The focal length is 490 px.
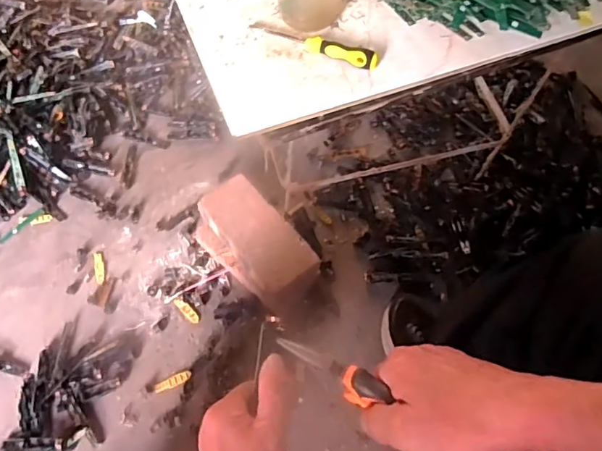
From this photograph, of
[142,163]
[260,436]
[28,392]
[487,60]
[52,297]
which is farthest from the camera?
[142,163]

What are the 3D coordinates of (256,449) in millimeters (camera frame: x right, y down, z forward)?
(-30, 145, 342)

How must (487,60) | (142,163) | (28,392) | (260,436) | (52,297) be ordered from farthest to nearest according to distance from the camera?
(142,163) → (52,297) → (28,392) → (487,60) → (260,436)

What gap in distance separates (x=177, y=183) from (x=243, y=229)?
0.695 feet

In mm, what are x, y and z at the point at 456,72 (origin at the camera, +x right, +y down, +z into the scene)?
(181, -179, 559)

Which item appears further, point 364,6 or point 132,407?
point 132,407

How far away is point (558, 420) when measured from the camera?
28.0cm

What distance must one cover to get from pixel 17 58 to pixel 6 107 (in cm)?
15.8

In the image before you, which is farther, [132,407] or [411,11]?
[132,407]

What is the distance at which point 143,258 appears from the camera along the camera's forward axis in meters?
0.891

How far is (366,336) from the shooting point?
84.7 centimetres

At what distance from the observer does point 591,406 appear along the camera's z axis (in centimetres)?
27.8

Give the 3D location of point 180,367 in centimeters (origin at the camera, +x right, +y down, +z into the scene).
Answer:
(-19.5, 22.5, 81.7)

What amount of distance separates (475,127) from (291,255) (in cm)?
49.2

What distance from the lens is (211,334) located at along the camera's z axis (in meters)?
0.845

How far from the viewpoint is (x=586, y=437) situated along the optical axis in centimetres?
27.3

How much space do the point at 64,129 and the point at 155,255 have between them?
326 mm

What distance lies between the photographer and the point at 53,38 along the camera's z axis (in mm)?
1048

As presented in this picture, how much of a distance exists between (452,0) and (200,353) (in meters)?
0.646

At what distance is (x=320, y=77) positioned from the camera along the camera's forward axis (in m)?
0.534

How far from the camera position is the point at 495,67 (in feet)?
1.903

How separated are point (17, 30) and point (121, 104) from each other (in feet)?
1.092

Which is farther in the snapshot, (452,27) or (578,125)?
(578,125)
